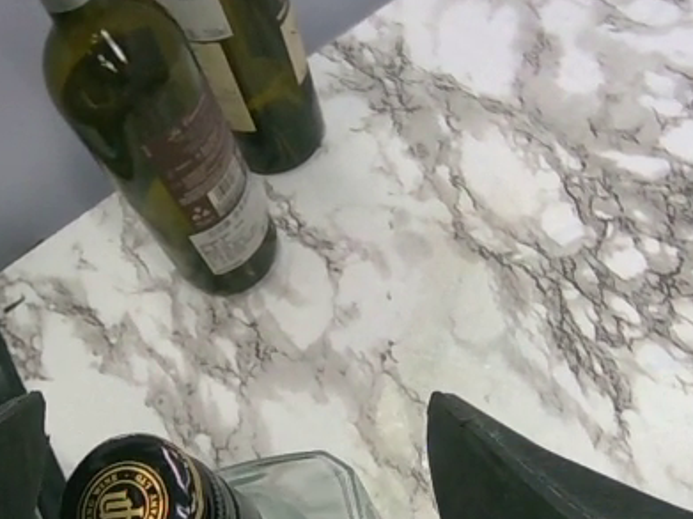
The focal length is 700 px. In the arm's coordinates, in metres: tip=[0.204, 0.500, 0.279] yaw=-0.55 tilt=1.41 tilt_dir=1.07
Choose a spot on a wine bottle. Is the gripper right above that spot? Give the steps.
Wine bottle: at (126, 85)
Going straight down, the gripper lands at: (304, 500)
Gap right in the image ≈ -0.075 m
Gap up in the image ≈ 0.197 m
Image right, in the arm's axes = (cos(yaw), sin(yaw)) = (cos(-0.55), sin(-0.55)) = (0.853, -0.523)
Image up, in the arm's axes = (-sin(yaw), cos(yaw)) = (0.523, 0.853)
Move = gap right × image right + gap up × image up = -0.075 × (0.853, -0.523) + 0.197 × (0.523, 0.853) = (0.039, 0.207) m
Target = tip + move = (0.204, 0.500) + (0.039, 0.207) = (0.243, 0.707) m
Distance to move = √(0.039² + 0.207²) = 0.211 m
Lined up (within 0.02 m)? 0.211 ≥ 0.02, so no
